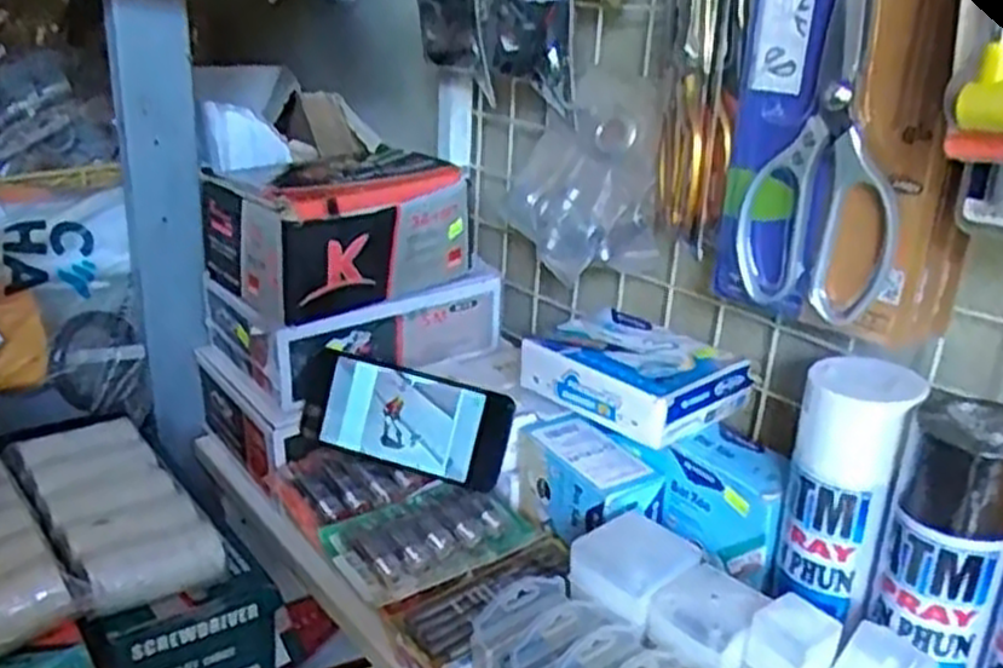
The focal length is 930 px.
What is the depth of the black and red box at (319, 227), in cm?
77.3
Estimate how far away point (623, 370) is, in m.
0.682
